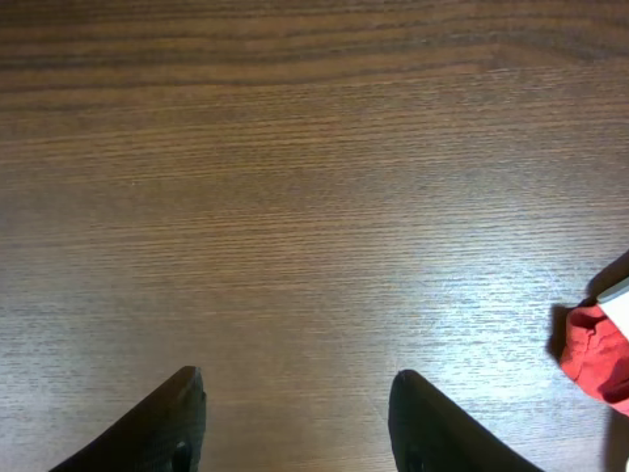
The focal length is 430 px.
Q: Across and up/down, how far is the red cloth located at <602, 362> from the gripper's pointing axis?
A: 6.5 inches to the right and 3.4 inches down
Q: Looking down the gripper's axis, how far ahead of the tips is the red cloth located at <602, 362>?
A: 4.3 inches
